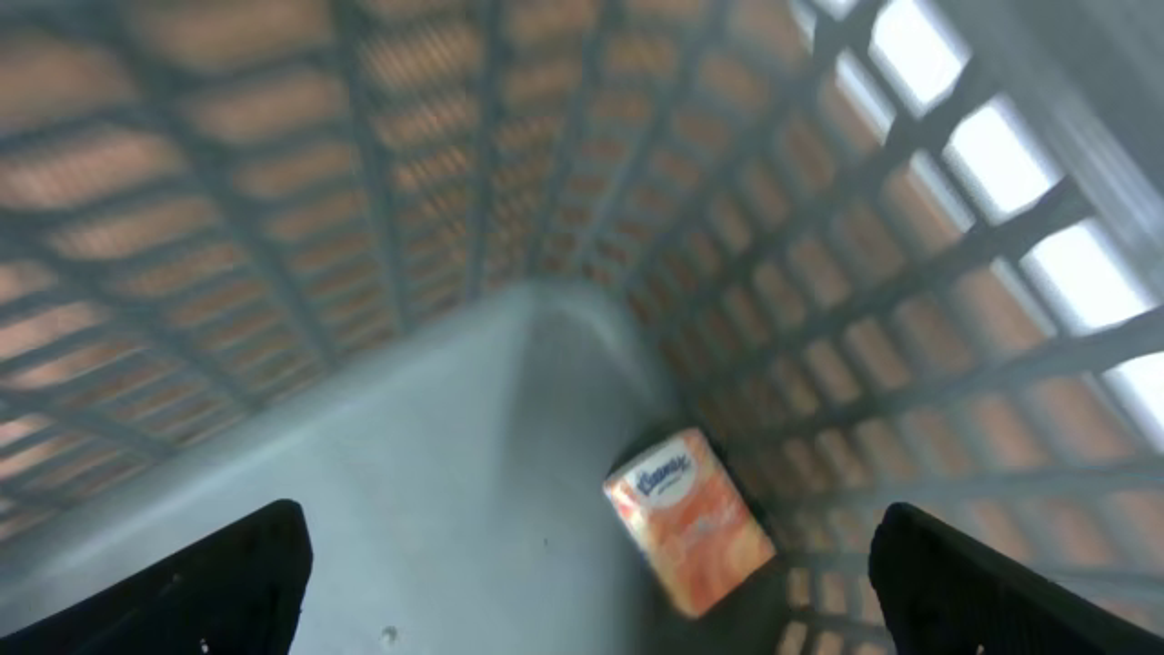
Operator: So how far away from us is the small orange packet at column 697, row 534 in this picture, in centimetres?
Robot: 28.2
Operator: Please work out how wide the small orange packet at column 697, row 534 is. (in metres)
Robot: 0.055
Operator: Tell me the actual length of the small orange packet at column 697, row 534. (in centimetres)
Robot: 7.7
